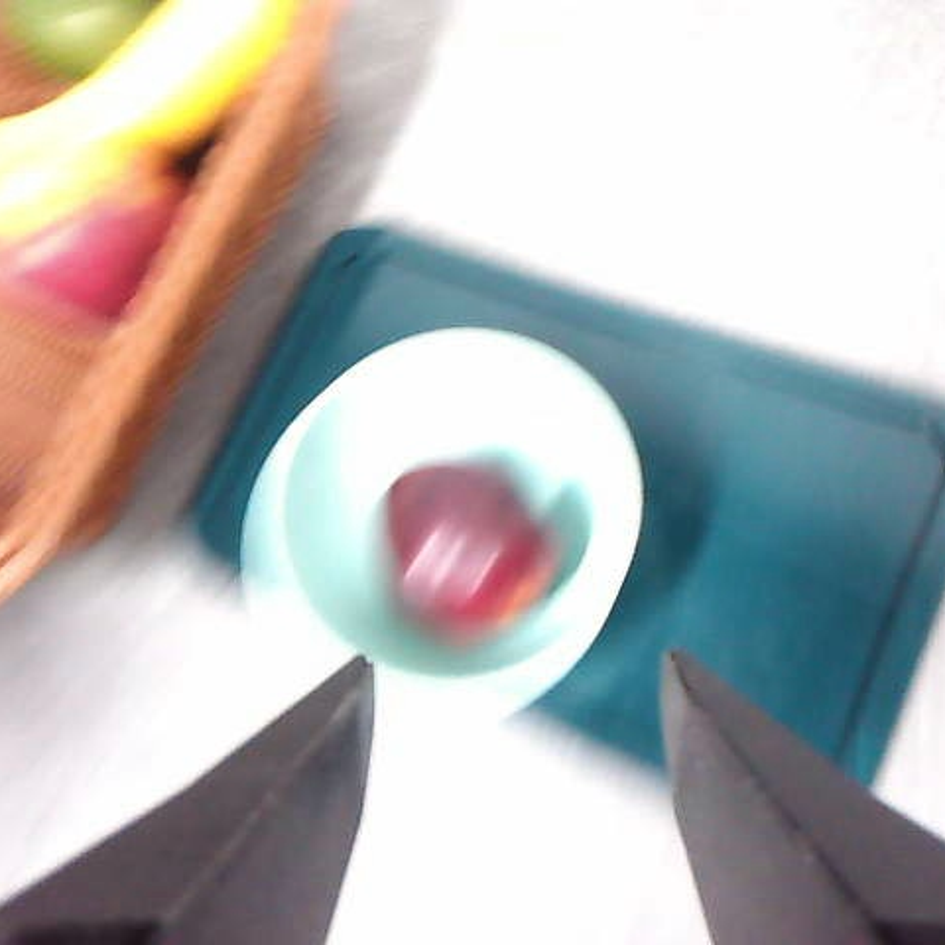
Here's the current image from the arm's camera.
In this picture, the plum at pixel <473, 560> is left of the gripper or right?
Left
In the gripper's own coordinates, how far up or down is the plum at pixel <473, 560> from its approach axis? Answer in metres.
0.052 m down
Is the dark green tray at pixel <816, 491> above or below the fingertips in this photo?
Above
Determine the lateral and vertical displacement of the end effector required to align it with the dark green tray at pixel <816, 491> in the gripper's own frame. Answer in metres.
0.104 m right, 0.046 m down
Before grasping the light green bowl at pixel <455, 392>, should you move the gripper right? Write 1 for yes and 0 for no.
0
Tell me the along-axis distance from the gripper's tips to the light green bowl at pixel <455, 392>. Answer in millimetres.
194 mm
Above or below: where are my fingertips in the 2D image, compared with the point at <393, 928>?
Above
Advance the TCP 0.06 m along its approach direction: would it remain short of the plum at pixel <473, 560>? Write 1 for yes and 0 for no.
1
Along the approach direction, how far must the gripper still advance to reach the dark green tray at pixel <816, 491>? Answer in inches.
7.1 in
